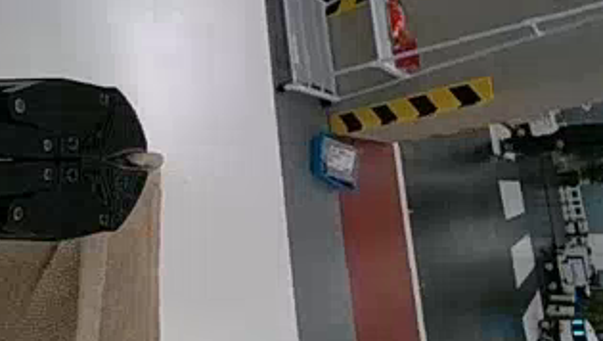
**Question:** I'm checking: the point at <307, 98> further than 4 m from the camera? (Y/N)
**Answer:** N

**Question:** Checking: how far is the point at <276, 39> from my camera right now (m)?
**Answer:** 1.92 m

**Question:** Tell me the distance from the camera to the point at <270, 269>. Measure in m.
**Answer:** 0.41 m

**Question:** Check whether the point at <41, 8> lies at a greater depth than the point at <372, 131>. (Y/N)
**Answer:** N

**Question:** The point at <487, 131> closer than 4 m to the lens? (Y/N)
**Answer:** N

**Question:** If you stretched a string from the point at <372, 131> straight to the point at <307, 98>, how long would it be (m)?
**Answer:** 0.40 m

